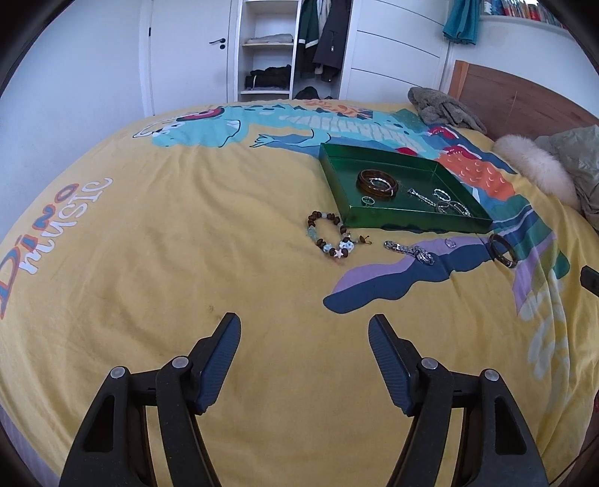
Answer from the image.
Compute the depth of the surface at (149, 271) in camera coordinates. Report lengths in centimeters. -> Around 21.9 cm.
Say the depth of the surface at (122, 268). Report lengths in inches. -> Maybe 8.5 in.
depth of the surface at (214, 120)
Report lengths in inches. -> Approximately 24.3 in.
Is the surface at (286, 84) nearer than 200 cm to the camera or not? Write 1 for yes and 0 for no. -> 1
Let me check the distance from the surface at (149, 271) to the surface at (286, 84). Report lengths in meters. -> ~1.644 m
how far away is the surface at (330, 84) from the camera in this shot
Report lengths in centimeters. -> The camera is 142.5 cm from the surface at (330, 84).
